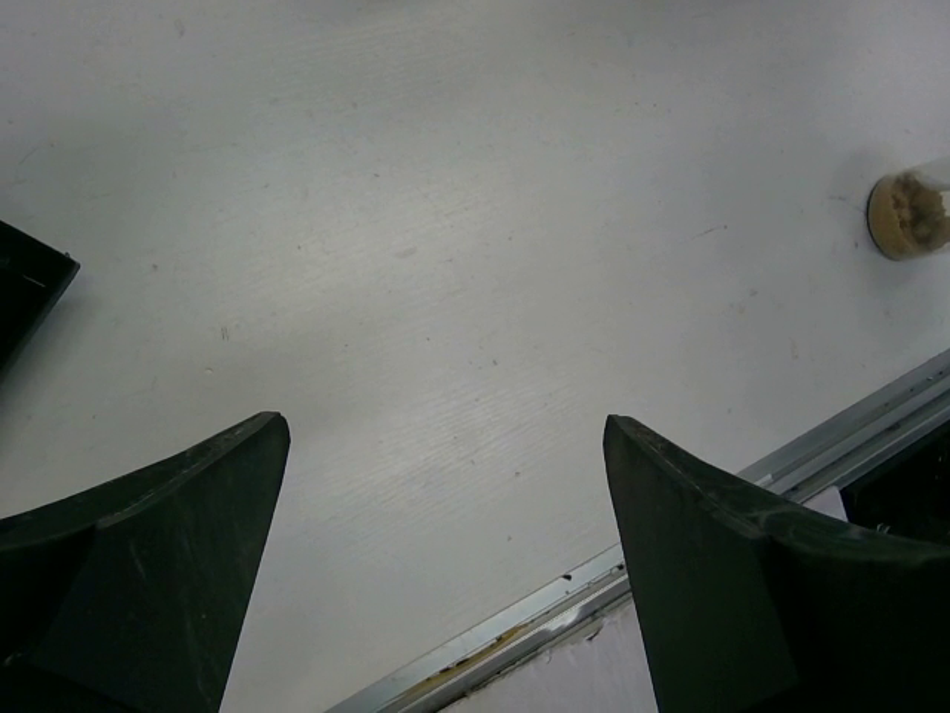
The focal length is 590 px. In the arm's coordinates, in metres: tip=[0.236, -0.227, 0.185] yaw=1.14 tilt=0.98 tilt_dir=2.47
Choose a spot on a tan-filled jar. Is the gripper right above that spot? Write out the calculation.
Tan-filled jar: at (909, 211)
Spot straight below the gripper: (350, 409)
Offset right in the picture ≈ 0.370 m
Offset up in the picture ≈ 0.131 m
Picture right, in the arm's axes = (cos(yaw), sin(yaw)) = (cos(1.14), sin(1.14)) = (0.418, 0.909)
Picture up, in the arm's axes = (-sin(yaw), cos(yaw)) = (-0.909, 0.418)
Move = offset right × picture right + offset up × picture up = 0.370 × (0.418, 0.909) + 0.131 × (-0.909, 0.418) = (0.036, 0.391) m
Target = tip + move = (0.236, -0.227) + (0.036, 0.391) = (0.272, 0.164) m
Length of the move = √(0.036² + 0.391²) = 0.393 m
Lined up (within 0.02 m)? 0.393 ≥ 0.02, so no
